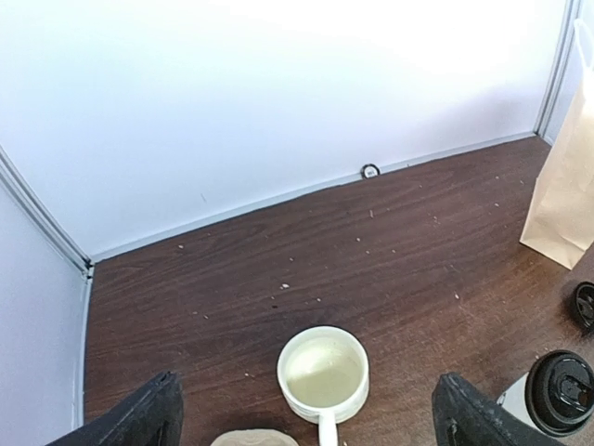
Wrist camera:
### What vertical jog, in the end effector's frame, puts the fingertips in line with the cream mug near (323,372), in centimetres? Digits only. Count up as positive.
-21.6

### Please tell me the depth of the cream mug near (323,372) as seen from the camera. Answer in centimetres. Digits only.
35.7

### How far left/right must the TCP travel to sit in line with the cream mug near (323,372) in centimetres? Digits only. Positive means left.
-1.9

